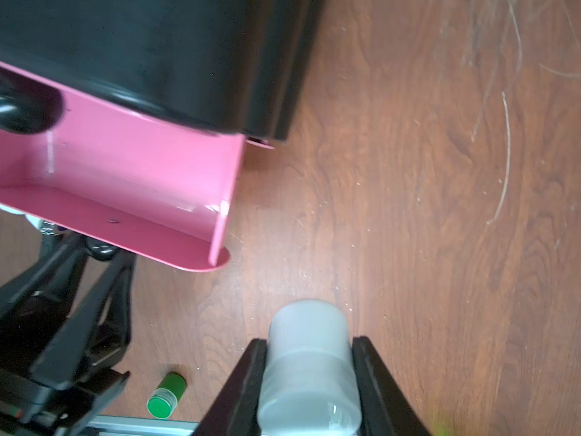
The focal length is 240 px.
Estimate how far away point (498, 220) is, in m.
0.244
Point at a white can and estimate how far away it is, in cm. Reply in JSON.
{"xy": [309, 392], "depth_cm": 6.6}
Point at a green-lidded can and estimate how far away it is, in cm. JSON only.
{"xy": [161, 403], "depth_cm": 30.0}
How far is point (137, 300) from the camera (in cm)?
31.0
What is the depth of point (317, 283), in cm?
28.1
